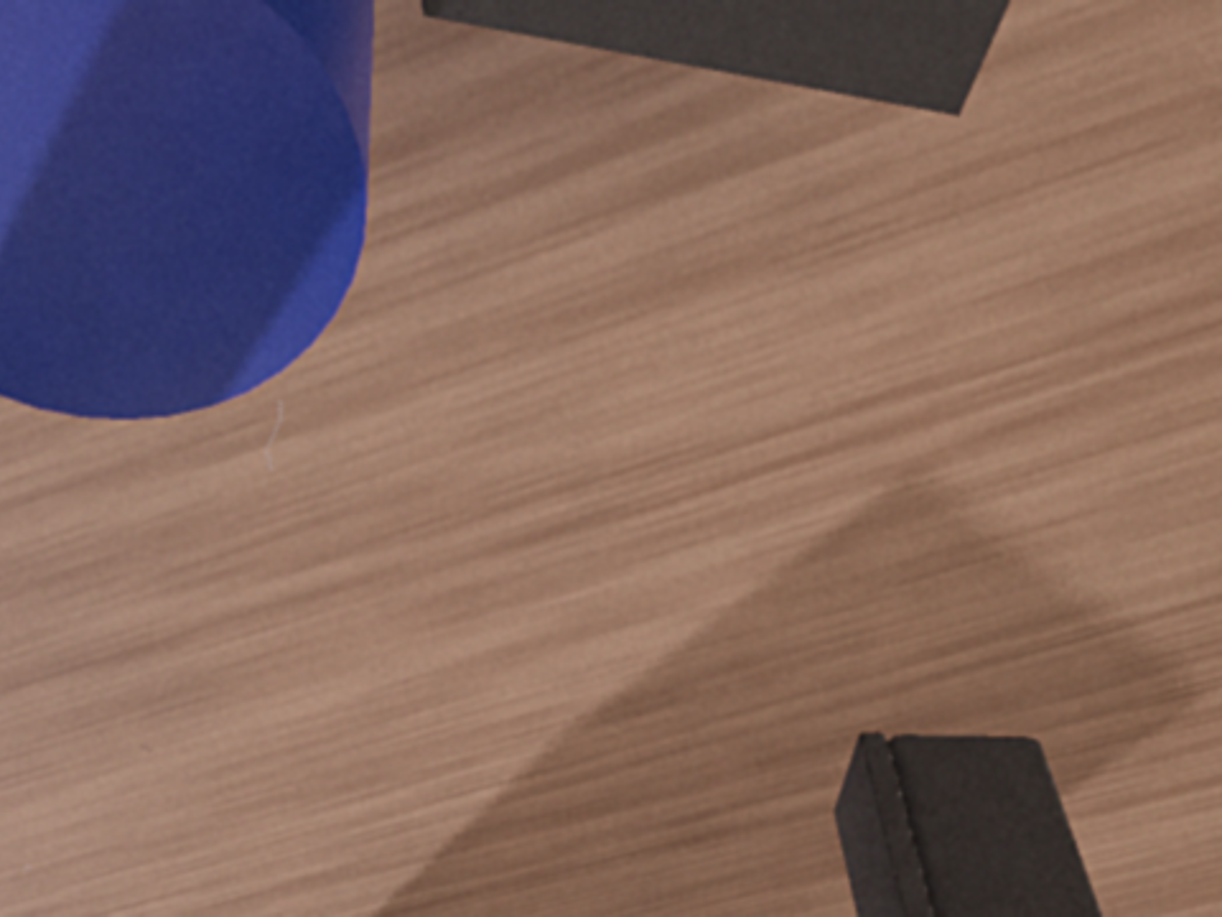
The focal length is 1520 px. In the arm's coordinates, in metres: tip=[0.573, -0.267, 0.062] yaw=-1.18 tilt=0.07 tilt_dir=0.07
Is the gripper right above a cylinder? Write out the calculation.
Cylinder: pixel (98, 187)
Spot straight below the gripper: (408, 370)
Offset right in the picture: about -0.018 m
Offset up in the picture: about 0.044 m
Picture right, in the arm's axes = (cos(yaw), sin(yaw)) = (cos(-1.18), sin(-1.18)) = (0.381, -0.925)
Picture up, in the arm's axes = (-sin(yaw), cos(yaw)) = (0.925, 0.381)
Move = offset right * picture right + offset up * picture up = -0.018 * (0.381, -0.925) + 0.044 * (0.925, 0.381) = (0.034, 0.033) m
Goal = tip + move = (0.573, -0.267) + (0.034, 0.033) = (0.607, -0.234) m
Distance to move = sqrt(0.034^2 + 0.033^2) = 0.047 m
Lined up (within 0.02 m)? 0.047 >= 0.02, so no
